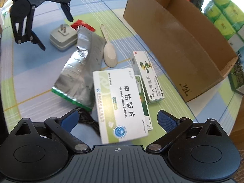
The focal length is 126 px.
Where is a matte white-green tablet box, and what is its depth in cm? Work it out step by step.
Location: (118, 105)
Endpoints: (96, 108), (142, 102)
Apparent size = sqrt((142 - 96)**2 + (108 - 102)**2) = 46 px
Physical size ~ 7.1 cm
Depth = focal length * physical size / apparent size = 126 * 7.1 / 46 = 19.4 cm
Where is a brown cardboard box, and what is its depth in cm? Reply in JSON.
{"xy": [176, 35], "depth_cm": 23.9}
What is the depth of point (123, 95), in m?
0.20
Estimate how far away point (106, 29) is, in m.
0.35
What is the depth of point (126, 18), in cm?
37.8
